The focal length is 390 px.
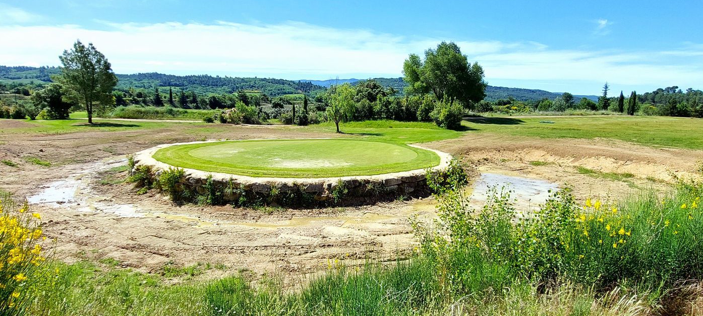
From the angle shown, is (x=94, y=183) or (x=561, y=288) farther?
(x=94, y=183)

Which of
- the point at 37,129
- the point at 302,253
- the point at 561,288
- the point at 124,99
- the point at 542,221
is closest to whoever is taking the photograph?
the point at 561,288

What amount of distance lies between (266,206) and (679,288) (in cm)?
868

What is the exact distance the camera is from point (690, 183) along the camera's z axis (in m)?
10.9

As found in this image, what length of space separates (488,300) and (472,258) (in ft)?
2.28

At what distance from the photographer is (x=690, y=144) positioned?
19.3 m

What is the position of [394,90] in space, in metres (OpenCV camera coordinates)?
(5.53, -8.53, 50.38)

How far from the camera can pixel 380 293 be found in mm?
3862

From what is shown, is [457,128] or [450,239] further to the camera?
[457,128]

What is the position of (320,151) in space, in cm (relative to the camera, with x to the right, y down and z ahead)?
(-118, -22, 1530)

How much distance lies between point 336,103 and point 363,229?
22.3 metres

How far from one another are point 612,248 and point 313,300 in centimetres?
355

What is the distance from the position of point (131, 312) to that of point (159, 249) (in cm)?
401

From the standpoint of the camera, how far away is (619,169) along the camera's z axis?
14935mm

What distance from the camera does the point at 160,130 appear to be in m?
29.6

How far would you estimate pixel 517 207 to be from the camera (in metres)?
10.4

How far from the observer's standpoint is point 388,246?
26.1 ft

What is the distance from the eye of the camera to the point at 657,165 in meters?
14.3

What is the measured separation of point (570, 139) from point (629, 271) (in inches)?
785

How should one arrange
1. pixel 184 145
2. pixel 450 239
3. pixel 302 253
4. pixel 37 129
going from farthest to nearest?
pixel 37 129 → pixel 184 145 → pixel 302 253 → pixel 450 239

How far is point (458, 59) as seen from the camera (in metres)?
47.7

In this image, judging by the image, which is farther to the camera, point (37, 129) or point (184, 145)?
point (37, 129)

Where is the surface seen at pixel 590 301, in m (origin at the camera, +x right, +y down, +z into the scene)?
(2.36, 1.42, 3.81)
